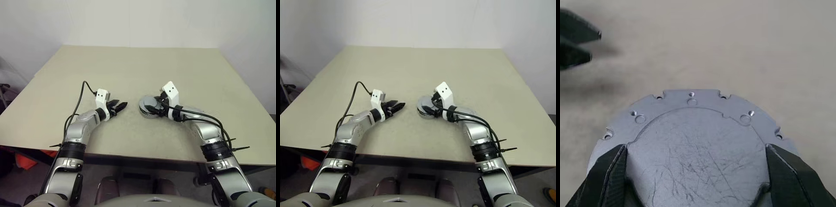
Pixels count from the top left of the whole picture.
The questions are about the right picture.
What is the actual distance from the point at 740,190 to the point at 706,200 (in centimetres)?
1.3

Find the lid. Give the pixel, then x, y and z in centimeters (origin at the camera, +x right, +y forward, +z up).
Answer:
[697, 168], at (0.0, 9.7, -2.4)

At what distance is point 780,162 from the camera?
91 millimetres

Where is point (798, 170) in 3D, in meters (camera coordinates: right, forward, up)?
(0.030, 0.082, -0.021)

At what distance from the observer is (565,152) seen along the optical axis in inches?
5.46

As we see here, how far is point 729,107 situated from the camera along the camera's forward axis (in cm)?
11.9

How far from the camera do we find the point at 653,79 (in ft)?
0.607

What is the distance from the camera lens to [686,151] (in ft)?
0.332

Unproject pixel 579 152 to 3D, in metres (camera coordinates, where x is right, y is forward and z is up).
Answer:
(-0.067, 0.139, -0.027)

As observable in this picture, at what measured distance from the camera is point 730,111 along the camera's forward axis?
0.117 m

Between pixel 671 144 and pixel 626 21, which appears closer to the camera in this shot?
pixel 671 144

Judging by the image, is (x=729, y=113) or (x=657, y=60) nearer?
(x=729, y=113)

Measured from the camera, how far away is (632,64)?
0.633 ft

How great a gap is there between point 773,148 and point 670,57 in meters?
0.125

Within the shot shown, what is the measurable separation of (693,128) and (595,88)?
95 millimetres

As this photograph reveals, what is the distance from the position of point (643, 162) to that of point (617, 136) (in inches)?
0.69

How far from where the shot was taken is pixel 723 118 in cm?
11.3

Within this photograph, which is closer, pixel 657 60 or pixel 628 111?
pixel 628 111
